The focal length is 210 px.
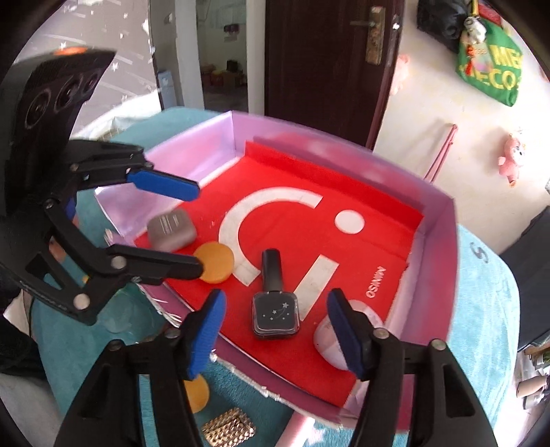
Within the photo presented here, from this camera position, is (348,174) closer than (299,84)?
Yes

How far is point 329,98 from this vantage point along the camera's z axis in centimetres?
77.4

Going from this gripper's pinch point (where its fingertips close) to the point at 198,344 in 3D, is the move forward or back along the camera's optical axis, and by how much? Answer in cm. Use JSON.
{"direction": "back", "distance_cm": 6.2}

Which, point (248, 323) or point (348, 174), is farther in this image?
point (348, 174)

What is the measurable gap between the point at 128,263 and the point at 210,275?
0.284 feet

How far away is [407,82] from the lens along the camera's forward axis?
25.15 inches

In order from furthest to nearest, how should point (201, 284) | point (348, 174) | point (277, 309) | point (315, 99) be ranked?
point (315, 99), point (348, 174), point (201, 284), point (277, 309)

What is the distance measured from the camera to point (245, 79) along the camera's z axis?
9.800ft

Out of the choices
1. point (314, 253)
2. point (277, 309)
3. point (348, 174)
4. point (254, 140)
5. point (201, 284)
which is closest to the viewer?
point (277, 309)

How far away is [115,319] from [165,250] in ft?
0.289

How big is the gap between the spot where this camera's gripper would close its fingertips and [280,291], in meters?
0.025

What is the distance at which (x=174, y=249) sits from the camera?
0.181 metres

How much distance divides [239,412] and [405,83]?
120.4 cm

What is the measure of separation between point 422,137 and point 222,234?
1.112 m

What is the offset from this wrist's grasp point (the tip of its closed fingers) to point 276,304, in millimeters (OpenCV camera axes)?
(0, 10, 16)

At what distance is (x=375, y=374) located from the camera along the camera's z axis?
0.052 metres

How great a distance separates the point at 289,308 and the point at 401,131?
3.727 ft

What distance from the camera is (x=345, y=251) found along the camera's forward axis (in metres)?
0.196

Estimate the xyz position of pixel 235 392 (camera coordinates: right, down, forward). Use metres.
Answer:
(-0.029, 0.112, 0.122)

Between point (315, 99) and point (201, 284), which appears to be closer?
point (201, 284)

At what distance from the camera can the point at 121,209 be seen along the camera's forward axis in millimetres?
189

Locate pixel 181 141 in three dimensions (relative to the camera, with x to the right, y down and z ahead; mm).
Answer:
(-116, -119, 221)

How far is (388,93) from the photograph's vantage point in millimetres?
580

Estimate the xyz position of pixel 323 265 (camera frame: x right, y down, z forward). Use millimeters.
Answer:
(44, 24, 187)

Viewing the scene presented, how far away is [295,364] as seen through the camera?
134 mm

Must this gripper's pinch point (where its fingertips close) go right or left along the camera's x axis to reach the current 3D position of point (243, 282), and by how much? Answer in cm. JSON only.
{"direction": "left", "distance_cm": 2.8}

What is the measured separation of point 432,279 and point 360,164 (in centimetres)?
14.1
